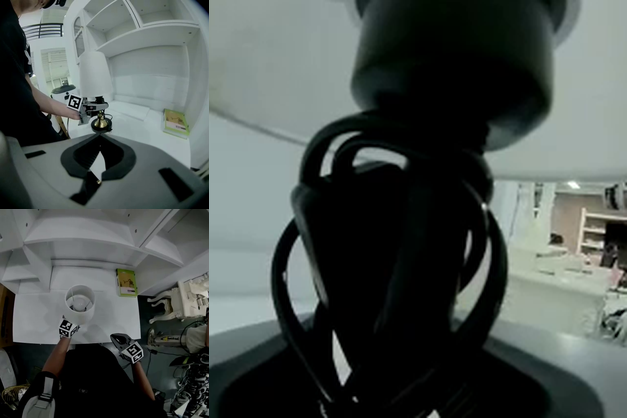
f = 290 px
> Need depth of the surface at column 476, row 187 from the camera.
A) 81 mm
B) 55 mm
A)
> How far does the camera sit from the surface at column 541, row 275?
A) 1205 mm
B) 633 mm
A)
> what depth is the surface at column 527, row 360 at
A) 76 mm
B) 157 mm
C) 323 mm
A)
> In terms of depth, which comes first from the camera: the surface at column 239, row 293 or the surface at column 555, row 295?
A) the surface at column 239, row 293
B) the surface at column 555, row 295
A)
